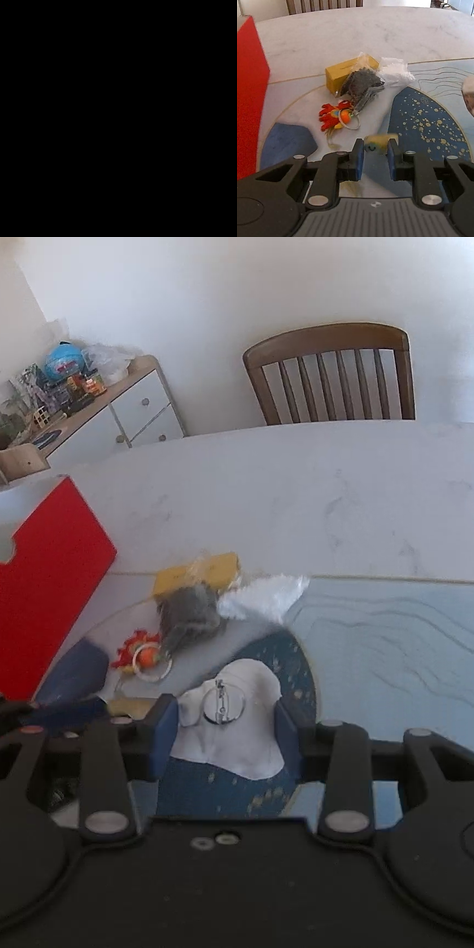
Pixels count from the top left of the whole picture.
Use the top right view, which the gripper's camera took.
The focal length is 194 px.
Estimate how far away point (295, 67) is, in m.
0.314
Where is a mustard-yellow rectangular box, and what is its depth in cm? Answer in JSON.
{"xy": [338, 75], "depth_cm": 24.8}
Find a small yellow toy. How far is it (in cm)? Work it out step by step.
Position in the image: (380, 143)
Opposite edges: (380, 134), (381, 154)
Size in the image = sqrt((381 - 380)**2 + (154 - 134)**2) = 20 px
Real size ~ 1.7 cm
Depth = focal length * real size / size in the image = 194 * 1.7 / 20 = 16.5 cm
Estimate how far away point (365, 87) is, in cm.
23.2
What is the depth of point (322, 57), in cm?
33.6
